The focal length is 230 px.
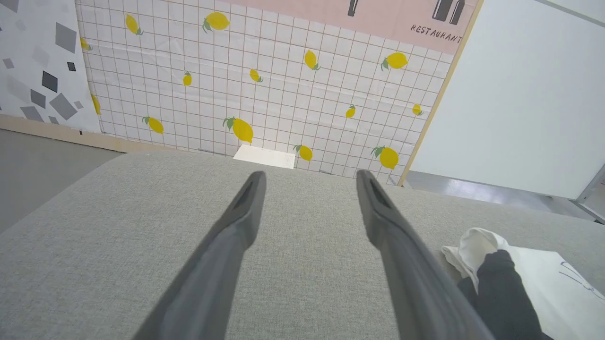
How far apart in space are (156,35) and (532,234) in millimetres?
1117

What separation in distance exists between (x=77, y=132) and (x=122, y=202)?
1.022m

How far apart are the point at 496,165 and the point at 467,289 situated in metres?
1.271

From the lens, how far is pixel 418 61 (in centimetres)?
78.6

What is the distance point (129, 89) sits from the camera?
864 mm

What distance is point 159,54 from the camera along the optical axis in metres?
0.800

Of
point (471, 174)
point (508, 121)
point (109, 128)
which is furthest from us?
point (471, 174)

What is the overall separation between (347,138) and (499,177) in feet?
3.090

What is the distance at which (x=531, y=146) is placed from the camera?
1.114m

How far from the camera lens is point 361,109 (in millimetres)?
871

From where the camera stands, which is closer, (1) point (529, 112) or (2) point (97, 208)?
(2) point (97, 208)

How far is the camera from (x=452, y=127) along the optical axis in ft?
3.551

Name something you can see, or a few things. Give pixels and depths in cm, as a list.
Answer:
- garment (543, 278): 25.7 cm

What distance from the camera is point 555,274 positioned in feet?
0.879

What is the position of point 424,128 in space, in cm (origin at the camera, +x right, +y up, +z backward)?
(47.9, 12.7, -89.1)

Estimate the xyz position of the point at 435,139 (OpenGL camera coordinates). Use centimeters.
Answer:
(65.1, 10.8, -111.3)

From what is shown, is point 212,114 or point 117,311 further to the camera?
point 212,114

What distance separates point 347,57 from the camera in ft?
2.591
